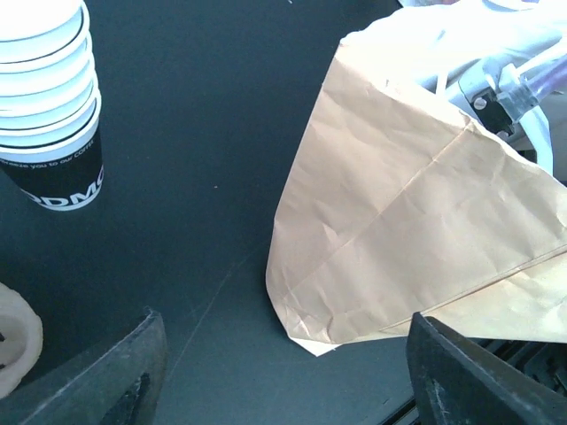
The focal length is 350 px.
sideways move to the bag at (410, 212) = right by 59 mm
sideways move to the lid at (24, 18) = left by 126 mm
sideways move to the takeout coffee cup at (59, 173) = left by 168 mm
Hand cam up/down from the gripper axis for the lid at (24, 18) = up
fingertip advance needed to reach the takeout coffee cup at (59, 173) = 167 mm
